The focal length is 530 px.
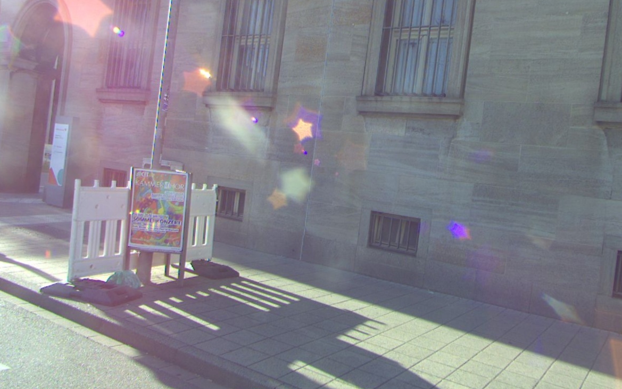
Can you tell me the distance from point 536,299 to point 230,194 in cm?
556

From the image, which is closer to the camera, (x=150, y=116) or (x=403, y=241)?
(x=403, y=241)

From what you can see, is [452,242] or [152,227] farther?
[452,242]

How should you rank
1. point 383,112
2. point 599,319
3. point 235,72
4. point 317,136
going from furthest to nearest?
point 235,72
point 317,136
point 383,112
point 599,319

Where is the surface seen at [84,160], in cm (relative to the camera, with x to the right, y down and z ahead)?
(-501, -73, 1222)

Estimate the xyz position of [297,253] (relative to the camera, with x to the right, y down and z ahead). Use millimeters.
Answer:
(-211, 914, 8534)

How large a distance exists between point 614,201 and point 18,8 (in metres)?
14.7

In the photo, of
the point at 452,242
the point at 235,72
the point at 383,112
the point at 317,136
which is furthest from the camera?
the point at 235,72

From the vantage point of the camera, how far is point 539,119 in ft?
21.1

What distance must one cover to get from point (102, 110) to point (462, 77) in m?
8.24

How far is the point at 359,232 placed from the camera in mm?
7913

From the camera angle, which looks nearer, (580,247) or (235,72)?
(580,247)

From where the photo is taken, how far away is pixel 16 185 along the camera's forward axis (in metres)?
14.8

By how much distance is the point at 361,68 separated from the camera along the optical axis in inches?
318

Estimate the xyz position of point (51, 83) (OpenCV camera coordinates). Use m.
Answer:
(-7.23, -2.99, 15.41)

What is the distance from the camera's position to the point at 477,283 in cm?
677

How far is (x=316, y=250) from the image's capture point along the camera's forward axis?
8348 mm

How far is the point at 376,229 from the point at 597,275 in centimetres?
317

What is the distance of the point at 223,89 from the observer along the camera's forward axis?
31.9 ft

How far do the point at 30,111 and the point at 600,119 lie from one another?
14194 millimetres

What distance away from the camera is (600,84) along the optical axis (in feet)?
19.8

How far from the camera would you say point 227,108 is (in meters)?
9.60

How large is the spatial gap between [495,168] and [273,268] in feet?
11.2
